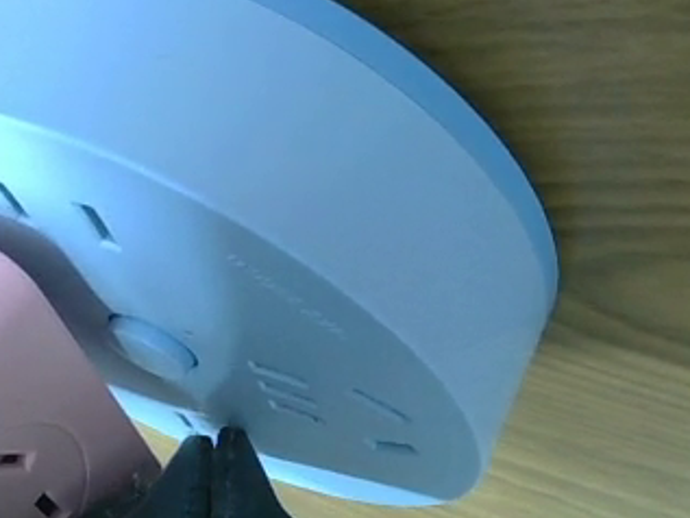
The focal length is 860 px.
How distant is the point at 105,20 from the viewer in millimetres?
88

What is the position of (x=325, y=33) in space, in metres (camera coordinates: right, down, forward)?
(-0.002, -0.023, 0.089)

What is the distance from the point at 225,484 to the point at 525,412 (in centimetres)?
5.7

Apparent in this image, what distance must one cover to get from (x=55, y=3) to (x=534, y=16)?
0.161ft

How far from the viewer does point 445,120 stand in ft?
0.304

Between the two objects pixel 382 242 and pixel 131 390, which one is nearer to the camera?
pixel 382 242

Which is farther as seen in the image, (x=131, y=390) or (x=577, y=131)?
(x=131, y=390)

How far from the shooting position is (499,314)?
0.101 m

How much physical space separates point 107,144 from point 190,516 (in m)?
0.044

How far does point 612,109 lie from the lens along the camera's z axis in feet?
0.304

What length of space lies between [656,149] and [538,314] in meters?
0.026

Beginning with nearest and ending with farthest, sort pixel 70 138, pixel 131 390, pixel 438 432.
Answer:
pixel 70 138 → pixel 438 432 → pixel 131 390

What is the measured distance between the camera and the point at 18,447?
0.358 feet

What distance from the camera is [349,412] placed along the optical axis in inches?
4.44

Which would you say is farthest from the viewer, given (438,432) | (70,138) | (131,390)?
(131,390)

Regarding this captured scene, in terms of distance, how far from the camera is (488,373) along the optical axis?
0.102m

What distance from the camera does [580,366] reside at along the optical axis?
128mm

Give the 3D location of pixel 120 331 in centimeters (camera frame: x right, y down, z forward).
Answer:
(-3.2, 1.0, 12.0)

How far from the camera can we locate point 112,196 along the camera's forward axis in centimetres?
9.0

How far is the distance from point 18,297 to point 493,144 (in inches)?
2.33

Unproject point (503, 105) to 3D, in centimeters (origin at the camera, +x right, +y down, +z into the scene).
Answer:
(1.7, -1.7, 10.0)
